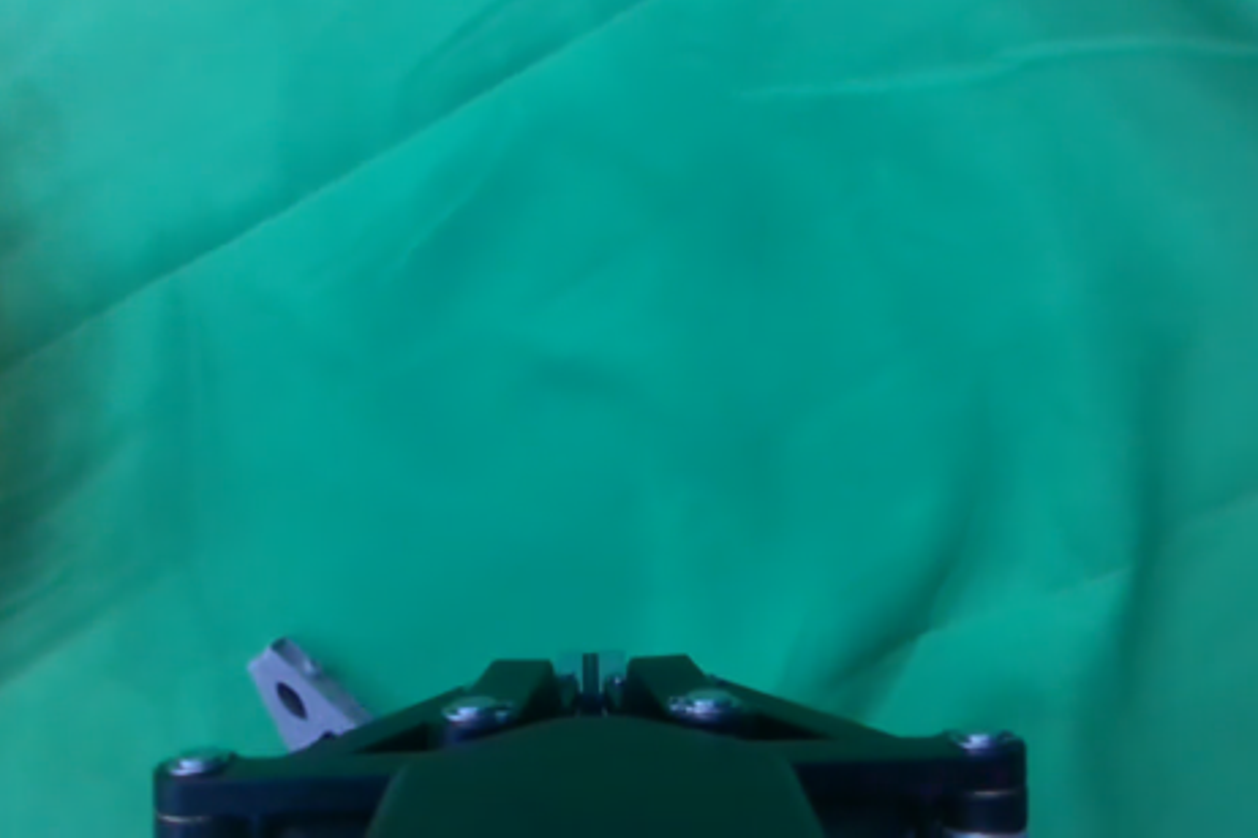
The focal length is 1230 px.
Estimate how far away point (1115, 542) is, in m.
0.31
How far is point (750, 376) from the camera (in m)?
0.32
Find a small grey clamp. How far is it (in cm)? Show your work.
Location: (311, 706)
Edge pixels: (266, 712), (328, 676)
Apparent span = √((328 − 266)² + (712 − 676)²) = 72 px
Actual span ≈ 1.8 cm
Depth = focal length × actual span ÷ apparent span = 1230 × 1.8 ÷ 72 = 30.8 cm
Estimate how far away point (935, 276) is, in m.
0.31
